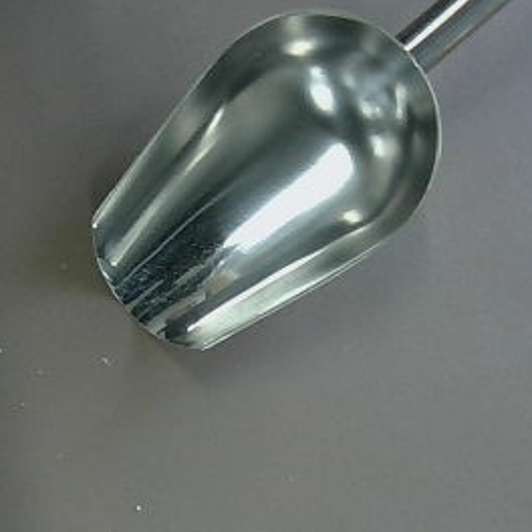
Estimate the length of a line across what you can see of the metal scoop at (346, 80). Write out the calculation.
True span ≈ 8.3 cm
Opposite edges: (283, 17), (434, 168)
Span in the image = √((434 − 283)² + (168 − 17)²) = 214 px
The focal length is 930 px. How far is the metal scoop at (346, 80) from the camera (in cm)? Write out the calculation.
Distance from the camera = focal length × true span / span in the image = 930 × 8.3 / 214 = 36.1 cm
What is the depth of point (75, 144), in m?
0.392
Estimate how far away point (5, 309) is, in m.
0.389
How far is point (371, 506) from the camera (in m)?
0.395
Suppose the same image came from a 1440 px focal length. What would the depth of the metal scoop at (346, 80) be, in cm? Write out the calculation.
Distance from the camera = focal length × true span / span in the image = 1440 × 8.3 / 214 = 55.9 cm
